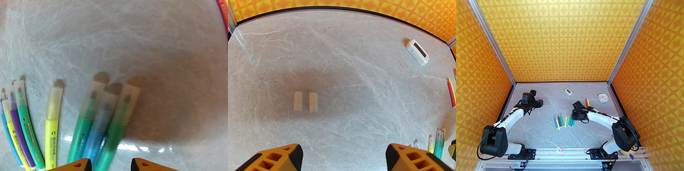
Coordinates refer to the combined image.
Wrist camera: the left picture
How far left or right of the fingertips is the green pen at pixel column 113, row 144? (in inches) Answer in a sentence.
Lining my fingers up with the green pen at pixel column 113, row 144 takes a sideways move of 0.1 in right.
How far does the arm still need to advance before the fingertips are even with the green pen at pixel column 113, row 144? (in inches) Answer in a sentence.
Along where the gripper points, the separation between its tips and the green pen at pixel column 113, row 144 is 1.0 in.
